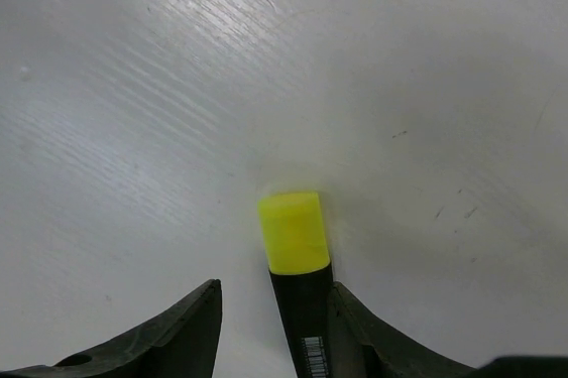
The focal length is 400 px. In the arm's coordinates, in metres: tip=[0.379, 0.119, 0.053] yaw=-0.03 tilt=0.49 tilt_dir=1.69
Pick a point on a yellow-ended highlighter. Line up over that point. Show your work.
Yellow-ended highlighter: pixel (290, 216)
Going straight down, the gripper lands at: (279, 262)
Error right in the picture ≈ 0.004 m
Error up in the picture ≈ 0.021 m
Picture right, in the arm's axes = (cos(yaw), sin(yaw)) = (cos(-0.03), sin(-0.03)) = (1.000, -0.030)
Picture up, in the arm's axes = (-sin(yaw), cos(yaw)) = (0.030, 1.000)
Move = error right × picture right + error up × picture up = 0.004 × (1.000, -0.030) + 0.021 × (0.030, 1.000) = (0.005, 0.021) m
New position = tip + move = (0.379, 0.119) + (0.005, 0.021) = (0.384, 0.140) m
Length of the move = √(0.005² + 0.021²) = 0.022 m
Lined up before moving (within 0.02 m)? 0.022 ≥ 0.02, so no
